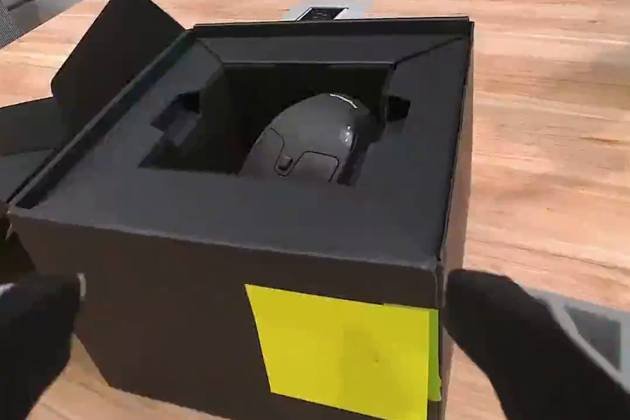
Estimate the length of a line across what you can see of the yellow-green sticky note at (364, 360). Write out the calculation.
True size ~ 7.9 cm
Edges: (259, 346), (436, 370)
Size in pixels = sqrt((436 - 259)**2 + (370 - 346)**2) = 179 px
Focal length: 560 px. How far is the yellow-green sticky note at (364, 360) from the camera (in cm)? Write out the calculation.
Depth = focal length * true size / size in pixels = 560 * 7.9 / 179 = 24.7 cm
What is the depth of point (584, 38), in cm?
62.8
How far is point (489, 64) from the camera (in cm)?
61.5
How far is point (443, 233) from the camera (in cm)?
21.6
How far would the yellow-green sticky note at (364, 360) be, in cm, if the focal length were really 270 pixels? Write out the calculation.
Depth = focal length * true size / size in pixels = 270 * 7.9 / 179 = 11.9 cm
